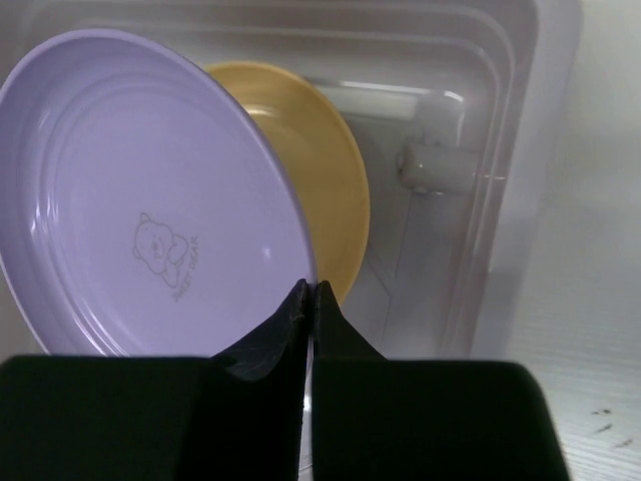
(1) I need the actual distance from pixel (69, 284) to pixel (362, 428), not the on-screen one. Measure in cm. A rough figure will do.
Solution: 25 cm
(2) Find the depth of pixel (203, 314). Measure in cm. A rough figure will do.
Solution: 19 cm
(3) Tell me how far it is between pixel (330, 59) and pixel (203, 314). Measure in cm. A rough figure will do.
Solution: 19 cm
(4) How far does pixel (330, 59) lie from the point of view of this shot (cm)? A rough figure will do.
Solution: 28 cm
